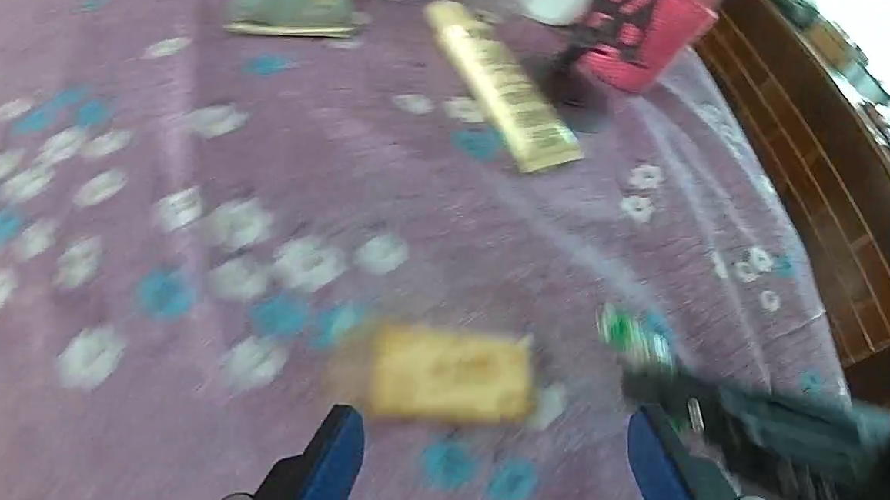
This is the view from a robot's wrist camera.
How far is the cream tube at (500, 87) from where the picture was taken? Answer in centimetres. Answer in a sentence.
The cream tube at (500, 87) sits 26.7 centimetres from the camera.
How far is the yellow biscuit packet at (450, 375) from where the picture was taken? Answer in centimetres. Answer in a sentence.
The yellow biscuit packet at (450, 375) sits 17.5 centimetres from the camera.
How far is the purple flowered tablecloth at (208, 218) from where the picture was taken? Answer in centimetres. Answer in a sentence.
The purple flowered tablecloth at (208, 218) sits 17.2 centimetres from the camera.
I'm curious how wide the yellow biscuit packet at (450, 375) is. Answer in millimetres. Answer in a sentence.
The true width of the yellow biscuit packet at (450, 375) is 37 millimetres.
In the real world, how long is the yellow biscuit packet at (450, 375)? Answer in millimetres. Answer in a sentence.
Taking its longest dimension, the yellow biscuit packet at (450, 375) measures about 84 millimetres.
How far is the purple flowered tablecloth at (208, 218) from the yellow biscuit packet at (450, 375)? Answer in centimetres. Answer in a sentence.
Measured in 3D, the distance from the purple flowered tablecloth at (208, 218) to the yellow biscuit packet at (450, 375) is 12.2 centimetres.
